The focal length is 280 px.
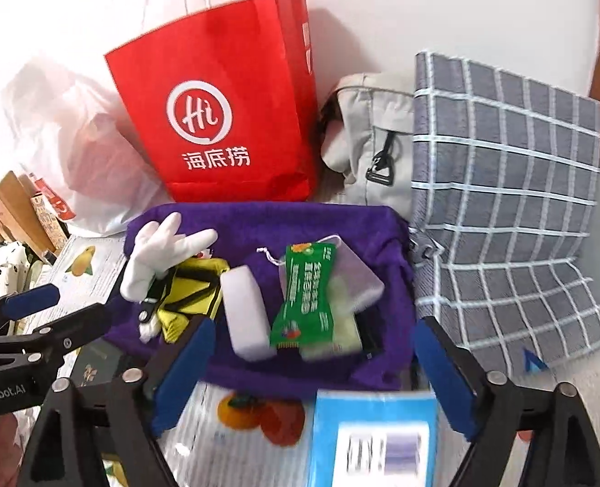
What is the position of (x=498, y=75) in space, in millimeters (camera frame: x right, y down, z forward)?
(190, -164, 185)

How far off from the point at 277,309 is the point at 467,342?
191 mm

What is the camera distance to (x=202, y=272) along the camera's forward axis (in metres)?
0.30

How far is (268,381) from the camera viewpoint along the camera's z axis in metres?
0.21

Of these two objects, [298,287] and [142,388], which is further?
[298,287]

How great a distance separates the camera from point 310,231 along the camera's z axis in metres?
0.34

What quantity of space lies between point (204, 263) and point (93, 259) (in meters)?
0.25

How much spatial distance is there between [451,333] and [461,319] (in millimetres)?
21

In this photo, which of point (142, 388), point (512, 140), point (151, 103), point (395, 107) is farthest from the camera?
point (151, 103)

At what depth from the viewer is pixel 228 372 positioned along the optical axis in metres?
0.22

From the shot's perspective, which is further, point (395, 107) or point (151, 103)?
point (151, 103)

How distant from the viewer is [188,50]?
22.3cm

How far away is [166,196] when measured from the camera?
0.42m

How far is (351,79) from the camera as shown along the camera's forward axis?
26.2cm

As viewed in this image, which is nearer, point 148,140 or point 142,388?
point 142,388

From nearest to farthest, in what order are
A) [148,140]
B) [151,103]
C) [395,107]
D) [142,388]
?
[142,388], [395,107], [151,103], [148,140]

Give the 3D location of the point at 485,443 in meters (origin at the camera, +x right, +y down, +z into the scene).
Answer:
(0.042, 0.047, 0.042)

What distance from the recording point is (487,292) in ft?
0.79

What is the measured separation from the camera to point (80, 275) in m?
0.36

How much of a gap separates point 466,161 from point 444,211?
53mm

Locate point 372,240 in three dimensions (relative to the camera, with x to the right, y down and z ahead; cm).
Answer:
(7.8, -0.3, 29.5)

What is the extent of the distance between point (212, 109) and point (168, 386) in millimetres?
288

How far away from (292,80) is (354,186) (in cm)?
14.8
